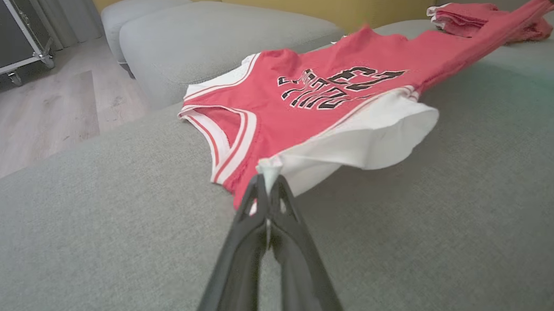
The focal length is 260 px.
Which would the camera see as farther away: point <407, 310> or point <70, 156>?
=> Point <70, 156>
Can you tell how far point <173, 209> is from the camera? In centimetres, please.
=> 22.7 cm
Checking: how far is point <58, 287> from my camera right now? In centimetres, please.
=> 18.3 cm
